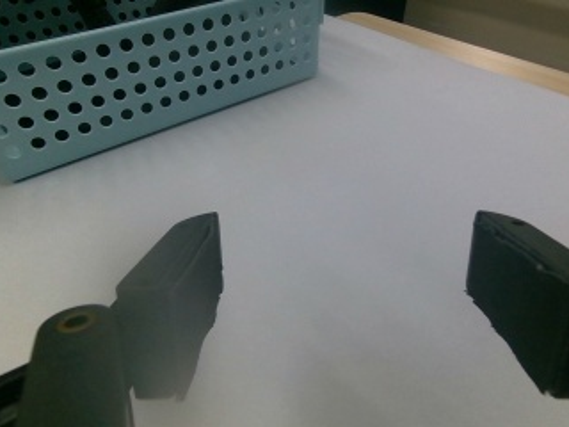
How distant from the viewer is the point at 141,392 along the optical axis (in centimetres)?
7.2

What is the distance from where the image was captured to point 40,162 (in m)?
0.281

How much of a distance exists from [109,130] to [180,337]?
10.29 inches

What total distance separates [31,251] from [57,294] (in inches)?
1.69

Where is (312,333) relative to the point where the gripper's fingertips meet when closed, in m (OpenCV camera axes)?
(-0.004, 0.049, 0.067)

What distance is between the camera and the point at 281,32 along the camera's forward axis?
0.321 metres

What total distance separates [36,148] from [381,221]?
237 millimetres

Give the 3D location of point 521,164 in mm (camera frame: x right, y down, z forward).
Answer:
(163, -34, 253)

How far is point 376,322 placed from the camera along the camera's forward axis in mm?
179

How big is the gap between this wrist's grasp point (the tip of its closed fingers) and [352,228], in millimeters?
115

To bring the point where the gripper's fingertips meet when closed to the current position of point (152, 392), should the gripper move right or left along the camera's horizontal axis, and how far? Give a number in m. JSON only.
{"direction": "left", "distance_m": 0.041}

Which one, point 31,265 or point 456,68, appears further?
point 456,68

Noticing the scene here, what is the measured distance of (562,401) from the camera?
146mm

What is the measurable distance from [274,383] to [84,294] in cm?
11.2

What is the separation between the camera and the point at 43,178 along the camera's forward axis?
0.284 meters

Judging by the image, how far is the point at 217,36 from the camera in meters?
0.295

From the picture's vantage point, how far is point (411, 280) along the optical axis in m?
0.195

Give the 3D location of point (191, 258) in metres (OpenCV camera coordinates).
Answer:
(-0.018, 0.009, 0.079)

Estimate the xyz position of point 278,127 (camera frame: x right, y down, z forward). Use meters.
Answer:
(-0.004, -0.069, 0.311)

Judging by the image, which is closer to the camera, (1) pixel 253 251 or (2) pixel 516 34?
(1) pixel 253 251

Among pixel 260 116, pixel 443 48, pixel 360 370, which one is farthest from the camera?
pixel 443 48

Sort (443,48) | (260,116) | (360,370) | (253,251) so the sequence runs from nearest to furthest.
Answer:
(360,370) → (253,251) → (260,116) → (443,48)

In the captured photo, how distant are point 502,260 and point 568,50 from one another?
4.882 feet

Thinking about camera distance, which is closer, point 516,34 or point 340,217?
point 340,217

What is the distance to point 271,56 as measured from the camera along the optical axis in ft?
1.077

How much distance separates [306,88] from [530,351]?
1.044ft

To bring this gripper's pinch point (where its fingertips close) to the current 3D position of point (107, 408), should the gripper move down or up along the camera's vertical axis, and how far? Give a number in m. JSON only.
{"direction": "down", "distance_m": 0.019}
